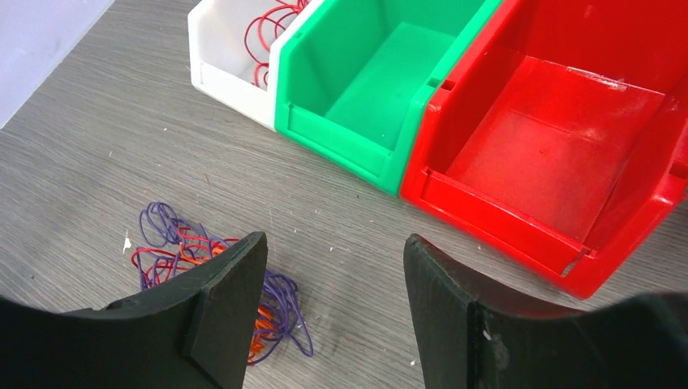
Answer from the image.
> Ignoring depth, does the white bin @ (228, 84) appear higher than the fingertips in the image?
Yep
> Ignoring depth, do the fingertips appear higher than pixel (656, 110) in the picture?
Nope
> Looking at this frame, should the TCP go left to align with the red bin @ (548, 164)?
Nope
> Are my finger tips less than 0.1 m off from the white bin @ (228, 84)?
Nope
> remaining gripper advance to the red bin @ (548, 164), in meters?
0.093 m
